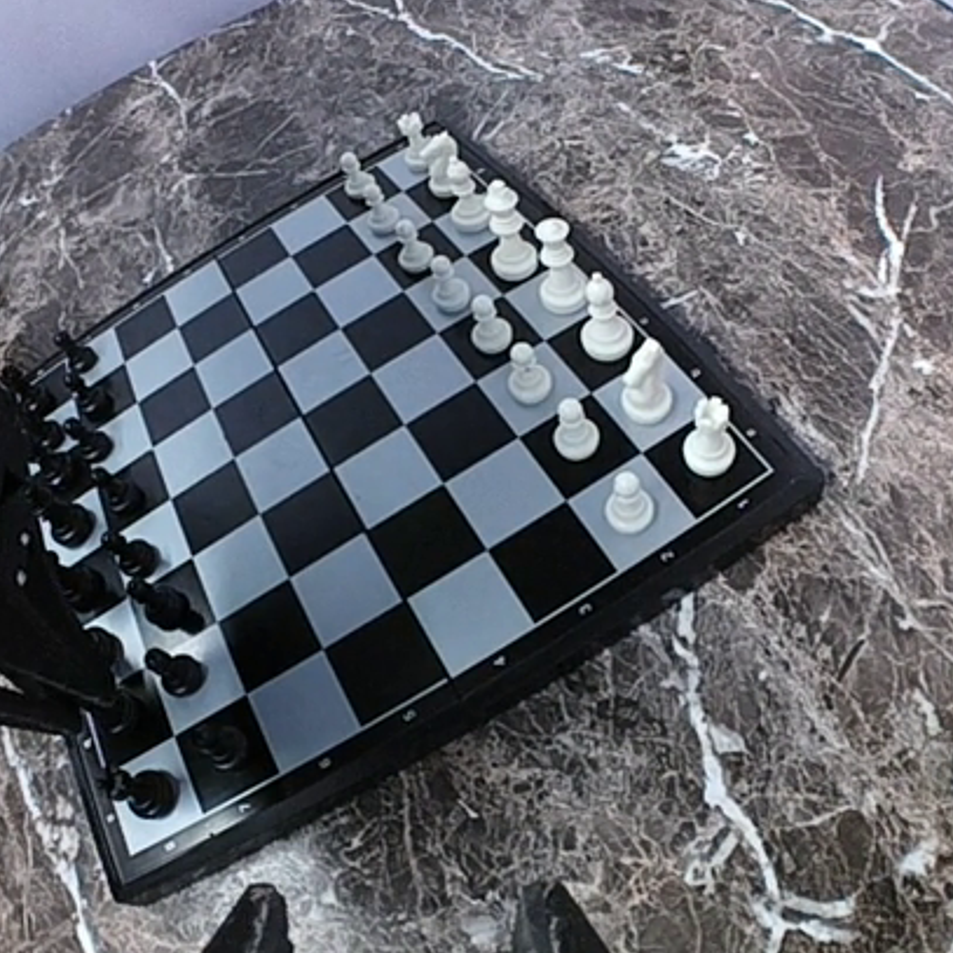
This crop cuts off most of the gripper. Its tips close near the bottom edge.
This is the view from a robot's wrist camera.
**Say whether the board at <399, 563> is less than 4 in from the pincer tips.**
no

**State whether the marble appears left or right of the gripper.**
right

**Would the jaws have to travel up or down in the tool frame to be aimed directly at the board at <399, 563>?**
down

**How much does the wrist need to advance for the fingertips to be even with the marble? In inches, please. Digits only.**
10

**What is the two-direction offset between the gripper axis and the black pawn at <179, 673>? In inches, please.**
left by 3 and down by 3

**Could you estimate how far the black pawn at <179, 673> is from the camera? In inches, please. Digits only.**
11

